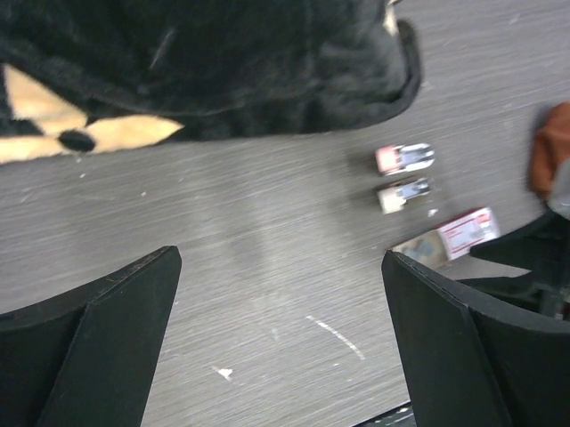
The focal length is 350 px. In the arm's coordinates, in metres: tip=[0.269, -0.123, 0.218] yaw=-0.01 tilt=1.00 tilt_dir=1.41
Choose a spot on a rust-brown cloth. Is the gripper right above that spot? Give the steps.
Rust-brown cloth: at (550, 150)
Spot straight below the gripper: (236, 252)
Offset right in the image ≈ 0.367 m
Offset up in the image ≈ 0.122 m
Image right, in the arm's axes = (cos(yaw), sin(yaw)) = (cos(-0.01), sin(-0.01)) = (1.000, -0.010)
Image up, in the arm's axes = (-sin(yaw), cos(yaw)) = (0.010, 1.000)
Move = offset right × image right + offset up × image up = 0.367 × (1.000, -0.010) + 0.122 × (0.010, 1.000) = (0.368, 0.118) m
Goal = tip + move = (0.269, -0.123) + (0.368, 0.118) = (0.637, -0.005) m
Length of the move = √(0.368² + 0.118²) = 0.386 m
Lined up (within 0.02 m)? 0.386 ≥ 0.02, so no
